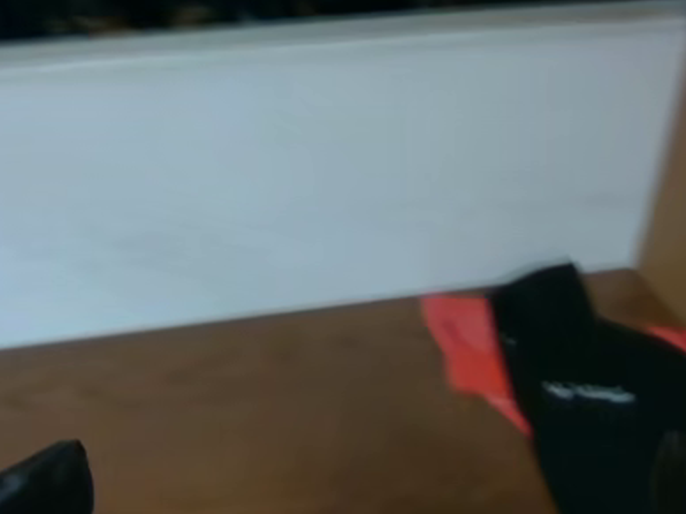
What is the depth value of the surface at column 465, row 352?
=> It's roughly 72.6 cm from the lens.
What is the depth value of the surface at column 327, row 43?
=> It's roughly 63.8 cm from the lens.
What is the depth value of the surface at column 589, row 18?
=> It's roughly 66.4 cm from the lens.
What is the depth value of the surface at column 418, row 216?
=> It's roughly 76.4 cm from the lens.
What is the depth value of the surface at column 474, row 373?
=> It's roughly 69.2 cm from the lens.
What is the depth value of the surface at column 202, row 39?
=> It's roughly 64.4 cm from the lens.
